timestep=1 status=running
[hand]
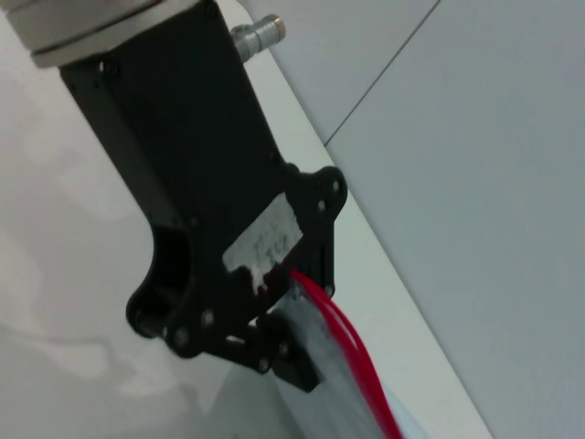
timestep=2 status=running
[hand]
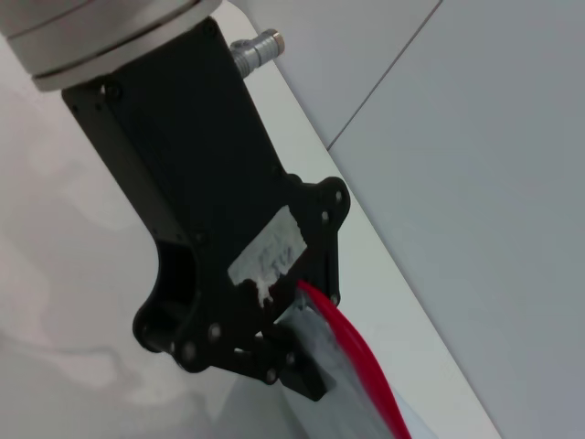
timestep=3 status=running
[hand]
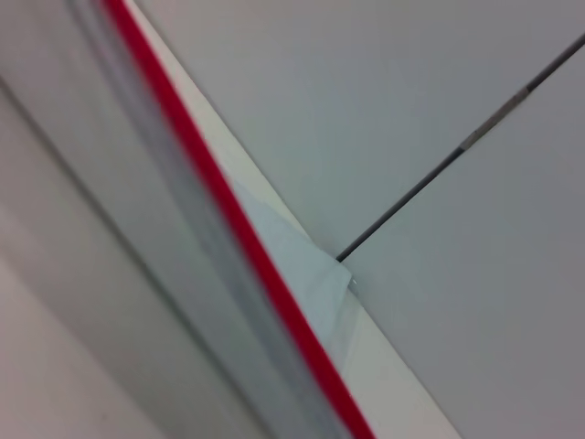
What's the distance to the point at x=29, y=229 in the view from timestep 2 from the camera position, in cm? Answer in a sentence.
Measured from the camera, the point at x=29, y=229 in the view from timestep 2 is 35.3 centimetres away.
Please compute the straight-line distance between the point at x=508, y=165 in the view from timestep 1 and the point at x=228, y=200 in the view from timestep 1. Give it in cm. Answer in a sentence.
The vector from the point at x=508, y=165 in the view from timestep 1 to the point at x=228, y=200 in the view from timestep 1 has a length of 30.5 centimetres.
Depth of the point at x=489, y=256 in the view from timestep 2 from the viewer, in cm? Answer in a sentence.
The distance between the lens and the point at x=489, y=256 in the view from timestep 2 is 43.4 centimetres.
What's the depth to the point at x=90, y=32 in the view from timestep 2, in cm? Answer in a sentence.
The estimated depth of the point at x=90, y=32 in the view from timestep 2 from the camera is 13.1 centimetres.
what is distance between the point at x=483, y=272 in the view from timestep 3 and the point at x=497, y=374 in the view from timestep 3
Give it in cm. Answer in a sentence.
A string stretched from the point at x=483, y=272 in the view from timestep 3 to the point at x=497, y=374 in the view from timestep 3 would measure 6.6 centimetres.
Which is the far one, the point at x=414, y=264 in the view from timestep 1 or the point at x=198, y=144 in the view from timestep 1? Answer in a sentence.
Out of the point at x=414, y=264 in the view from timestep 1 and the point at x=198, y=144 in the view from timestep 1, the one further from the camera is the point at x=414, y=264 in the view from timestep 1.
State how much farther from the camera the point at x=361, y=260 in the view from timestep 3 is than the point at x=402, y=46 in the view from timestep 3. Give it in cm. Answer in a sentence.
Compared with the point at x=402, y=46 in the view from timestep 3, the point at x=361, y=260 in the view from timestep 3 is farther from the lens by 5.7 centimetres.
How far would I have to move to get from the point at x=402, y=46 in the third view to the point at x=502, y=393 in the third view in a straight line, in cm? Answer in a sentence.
The estimated distance from the point at x=502, y=393 in the third view to the point at x=402, y=46 in the third view is 22.1 centimetres.
